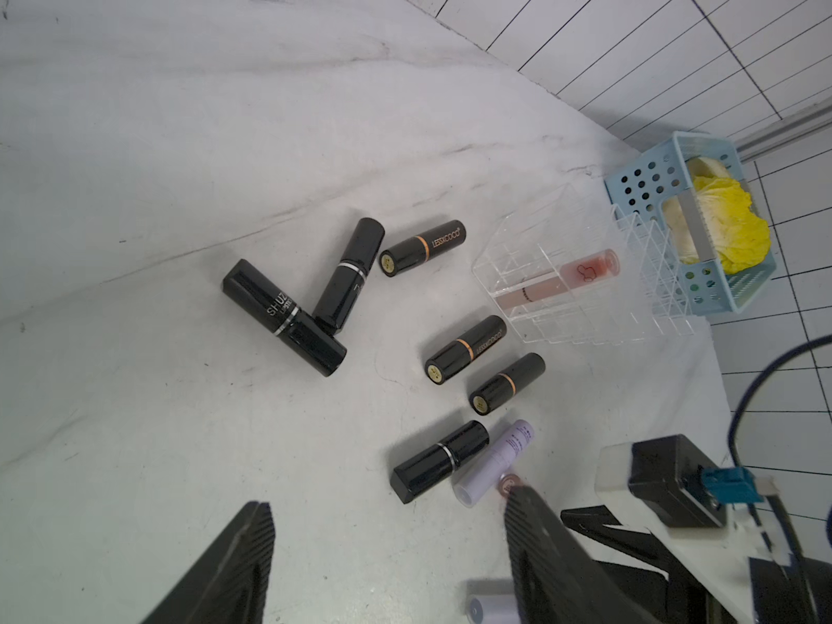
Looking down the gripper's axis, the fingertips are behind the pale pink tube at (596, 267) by 16.9 centimeters.
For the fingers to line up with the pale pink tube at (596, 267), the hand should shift 15.7 centimeters to the right.
